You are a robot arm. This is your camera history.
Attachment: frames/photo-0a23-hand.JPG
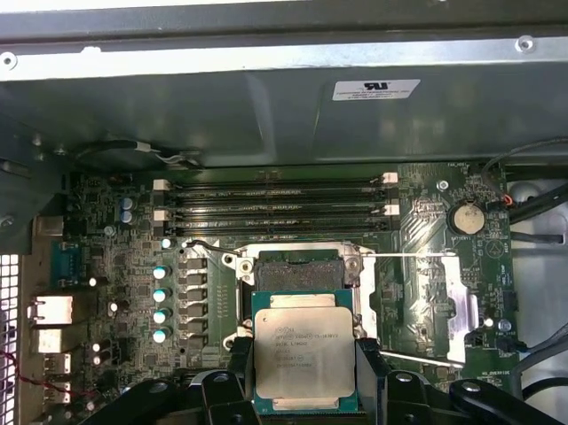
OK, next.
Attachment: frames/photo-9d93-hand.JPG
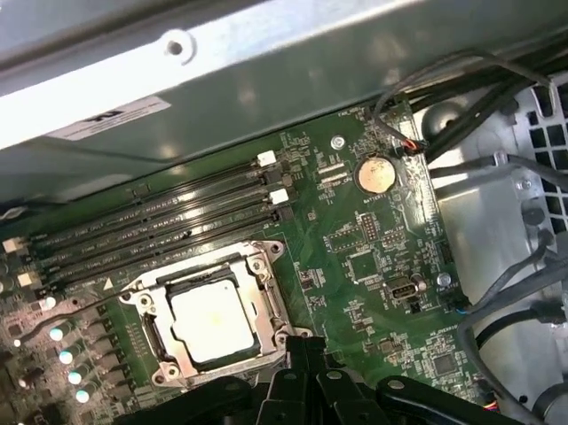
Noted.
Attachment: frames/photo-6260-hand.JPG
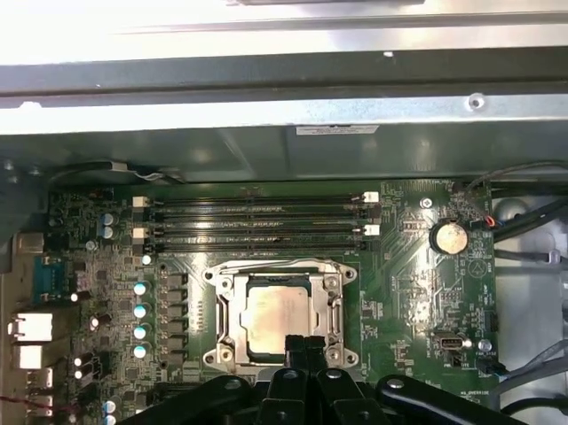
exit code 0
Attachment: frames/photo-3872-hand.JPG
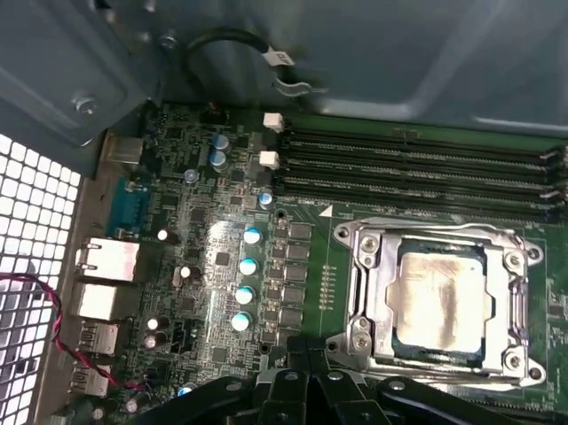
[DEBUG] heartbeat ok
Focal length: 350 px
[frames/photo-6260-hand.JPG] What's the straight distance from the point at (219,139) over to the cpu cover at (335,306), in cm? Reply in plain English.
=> Measured in 3D, the distance from the point at (219,139) to the cpu cover at (335,306) is 13.6 cm.
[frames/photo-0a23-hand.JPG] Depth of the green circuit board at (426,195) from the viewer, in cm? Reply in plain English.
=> The depth of the green circuit board at (426,195) is 23.8 cm.
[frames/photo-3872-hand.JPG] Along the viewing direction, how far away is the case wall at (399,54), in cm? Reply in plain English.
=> The case wall at (399,54) lies at roughly 14.0 cm from the camera.
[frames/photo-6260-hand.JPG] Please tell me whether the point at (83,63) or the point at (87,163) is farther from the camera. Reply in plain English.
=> Ranking the point at (83,63) and the point at (87,163) by depth, the farther comes out as the point at (87,163).
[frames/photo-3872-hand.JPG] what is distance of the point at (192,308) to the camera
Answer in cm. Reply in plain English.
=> Relative to the camera, the point at (192,308) sits at a depth of 17.3 cm.
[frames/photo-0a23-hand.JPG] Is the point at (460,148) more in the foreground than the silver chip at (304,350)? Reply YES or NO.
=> NO
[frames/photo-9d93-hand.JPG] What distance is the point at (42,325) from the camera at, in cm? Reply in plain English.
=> The image puts the point at (42,325) at a depth of 21.2 cm.
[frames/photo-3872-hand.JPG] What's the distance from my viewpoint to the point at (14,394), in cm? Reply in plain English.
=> The camera sees the point at (14,394) at a depth of 12.6 cm.
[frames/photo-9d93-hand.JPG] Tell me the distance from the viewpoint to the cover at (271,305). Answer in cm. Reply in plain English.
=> The range from the camera to the cover at (271,305) is 20.2 cm.
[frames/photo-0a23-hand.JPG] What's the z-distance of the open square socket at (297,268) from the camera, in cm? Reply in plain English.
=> The open square socket at (297,268) sits 23.3 cm from the camera.
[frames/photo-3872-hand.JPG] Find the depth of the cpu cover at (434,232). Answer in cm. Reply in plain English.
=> Seen from the camera, the cpu cover at (434,232) lies at a depth of 17.3 cm.
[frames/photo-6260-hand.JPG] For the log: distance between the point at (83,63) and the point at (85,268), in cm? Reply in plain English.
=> The distance from the point at (83,63) to the point at (85,268) is 18.8 cm.
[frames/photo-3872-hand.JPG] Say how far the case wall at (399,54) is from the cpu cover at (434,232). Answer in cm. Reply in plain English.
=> A straight line from the case wall at (399,54) to the cpu cover at (434,232) would be 8.5 cm long.
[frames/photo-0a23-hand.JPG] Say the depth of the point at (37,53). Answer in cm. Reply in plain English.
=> From where the picture was taken, the point at (37,53) is about 9.4 cm away.
